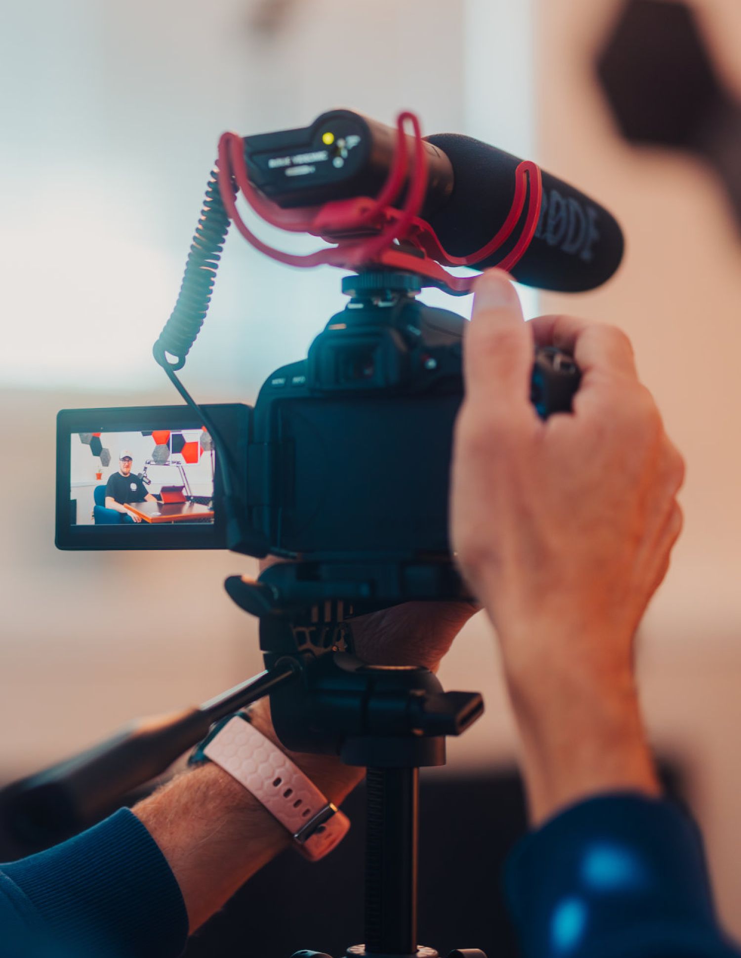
What's the camera's distance to the wristwatch?

approx. 0.598 meters

Verify: the shotgun microphone has smaller depth from the camera than the dslr camera. Yes or no?

no

How far does the coiled microphone cable lie from the point of view of this shot?

approx. 0.559 meters

Where along the depth axis is the camera body @ (333, 439), counting from the camera?

approx. 0.515 meters

dist the dslr camera @ (354, 375) to the spot at (240, 773)?

approx. 0.202 meters

What's the camera's distance to the spot at (285, 596)?

approx. 0.511 meters

